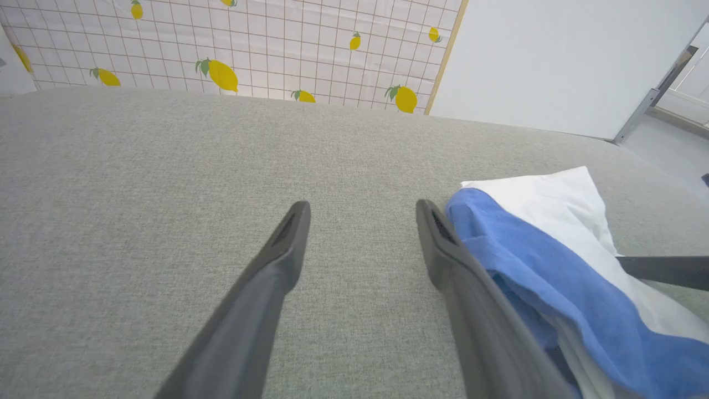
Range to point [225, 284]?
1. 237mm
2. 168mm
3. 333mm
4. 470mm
2.

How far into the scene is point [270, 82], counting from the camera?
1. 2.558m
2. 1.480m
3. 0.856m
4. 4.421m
3.

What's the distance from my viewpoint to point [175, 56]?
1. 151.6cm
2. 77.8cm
2.

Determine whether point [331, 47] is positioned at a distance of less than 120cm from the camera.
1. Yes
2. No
1.

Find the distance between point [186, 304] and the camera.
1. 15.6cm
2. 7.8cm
1.

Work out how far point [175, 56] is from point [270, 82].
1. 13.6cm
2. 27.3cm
2.

